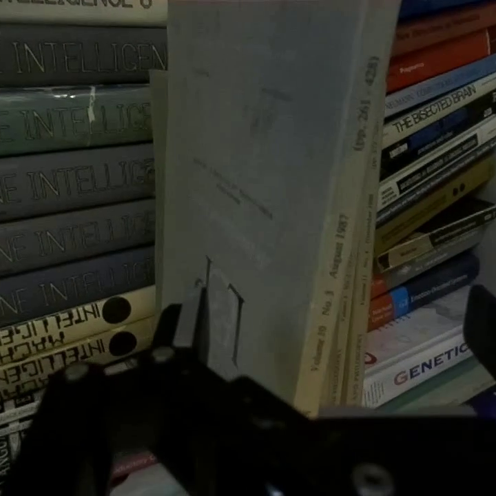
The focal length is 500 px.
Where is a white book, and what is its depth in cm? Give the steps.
Pixel: (416, 345)
Opposite edges: (401, 317), (431, 376)
Span in the image = √((431 − 401)² + (376 − 317)²) = 66 px
Actual span ≈ 8.0 cm
Depth = focal length × actual span / span in the image = 500 × 8.0 / 66 = 60.6 cm
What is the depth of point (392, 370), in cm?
52.1
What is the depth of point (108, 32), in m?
0.342
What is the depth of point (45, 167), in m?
0.341
